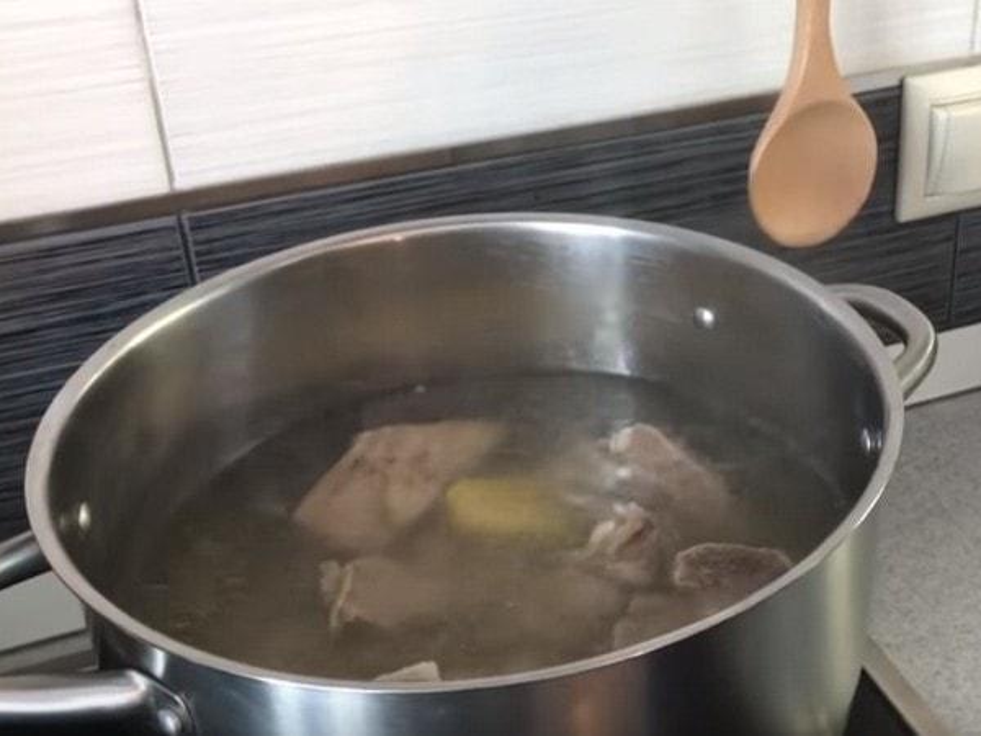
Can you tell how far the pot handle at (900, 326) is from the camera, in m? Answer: 0.739
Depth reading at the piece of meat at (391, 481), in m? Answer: 0.751
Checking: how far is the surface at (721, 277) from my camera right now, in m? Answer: 0.754
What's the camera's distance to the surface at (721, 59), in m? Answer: 0.817
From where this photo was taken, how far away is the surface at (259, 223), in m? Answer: 0.775
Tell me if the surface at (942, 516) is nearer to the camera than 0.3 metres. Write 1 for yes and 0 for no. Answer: 0
